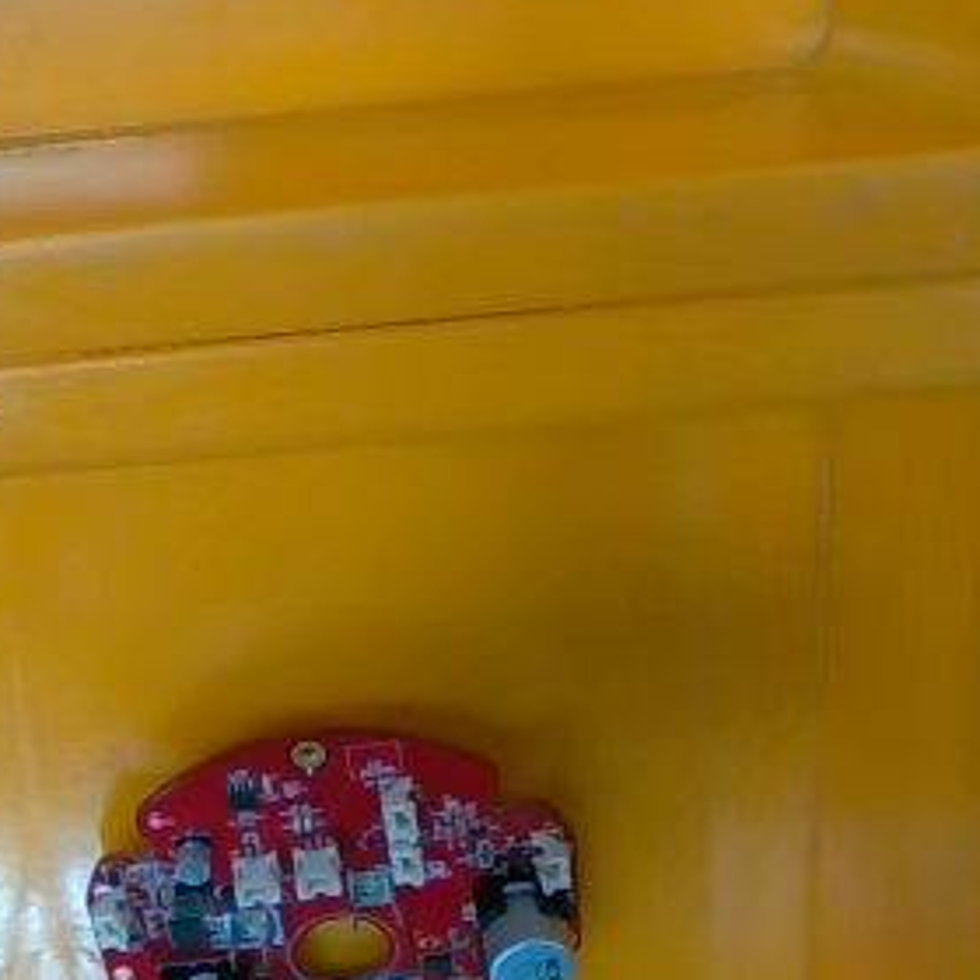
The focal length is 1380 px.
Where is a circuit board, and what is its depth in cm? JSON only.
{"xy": [250, 859], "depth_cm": 25.1}
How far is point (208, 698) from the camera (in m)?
0.254
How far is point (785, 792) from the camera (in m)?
0.263
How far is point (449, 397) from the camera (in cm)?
17.1
